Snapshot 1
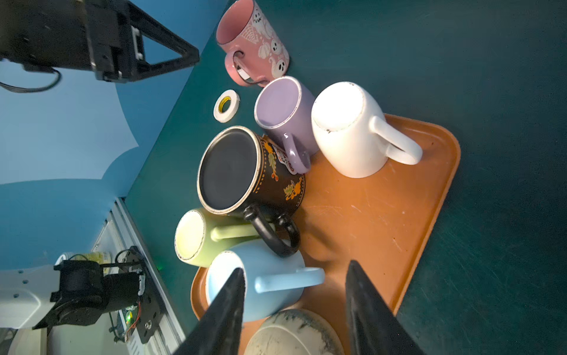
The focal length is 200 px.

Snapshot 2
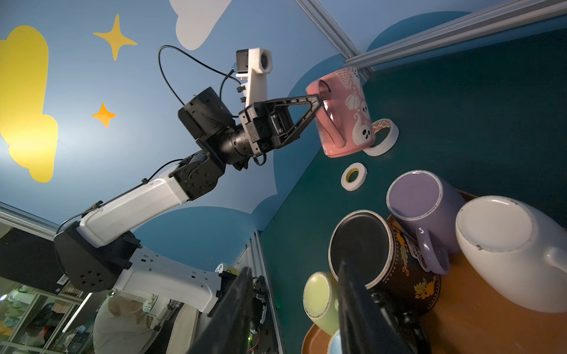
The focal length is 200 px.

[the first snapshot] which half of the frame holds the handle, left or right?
Right
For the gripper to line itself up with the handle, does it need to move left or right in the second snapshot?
Right
